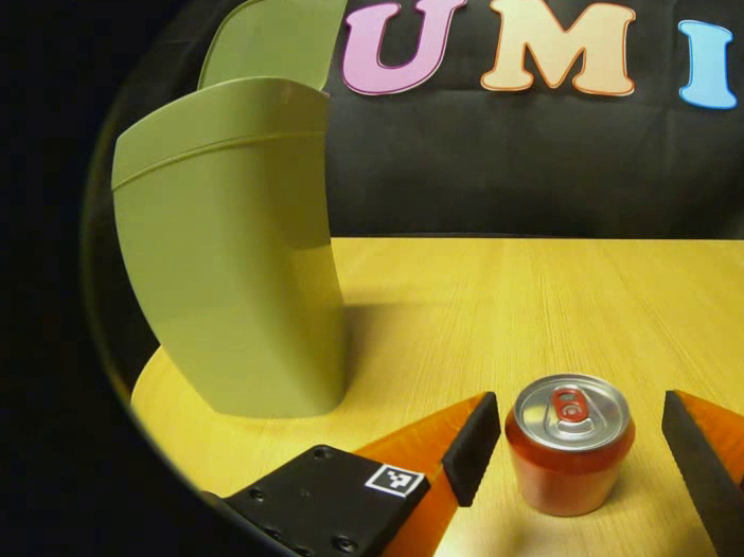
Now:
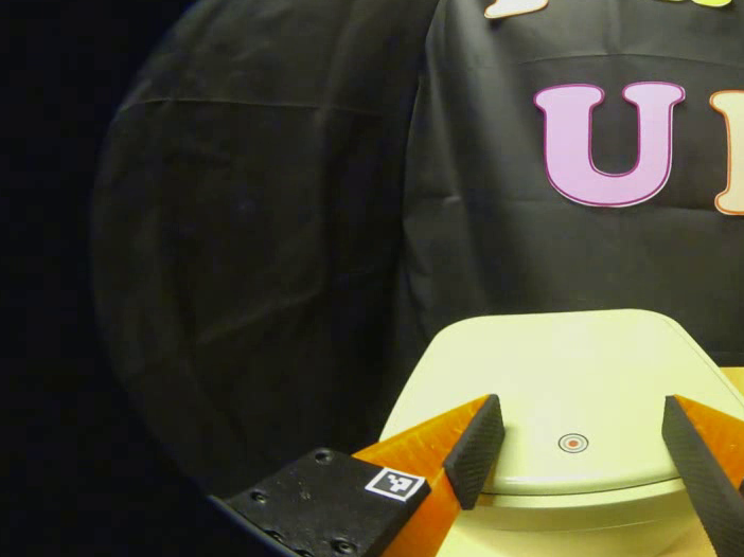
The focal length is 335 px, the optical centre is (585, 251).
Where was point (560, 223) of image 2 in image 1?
[347, 113]
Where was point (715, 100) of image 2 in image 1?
[496, 3]
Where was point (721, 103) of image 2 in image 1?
[500, 5]
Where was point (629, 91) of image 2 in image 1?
[420, 3]
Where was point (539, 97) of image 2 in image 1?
[350, 17]
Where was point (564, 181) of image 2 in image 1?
[352, 77]
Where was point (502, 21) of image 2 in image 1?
out of view
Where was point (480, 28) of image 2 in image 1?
out of view
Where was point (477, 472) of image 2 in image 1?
on the gripper
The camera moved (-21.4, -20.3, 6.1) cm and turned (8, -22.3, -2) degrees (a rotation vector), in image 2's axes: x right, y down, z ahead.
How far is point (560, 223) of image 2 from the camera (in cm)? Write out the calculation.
Match in image 1: (347, 113)
Lens distortion: too large to triangulate
Depth ~ 70.5 cm
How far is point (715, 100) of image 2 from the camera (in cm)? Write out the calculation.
Match in image 1: (496, 3)
Lens distortion: too large to triangulate
Depth ~ 58.2 cm
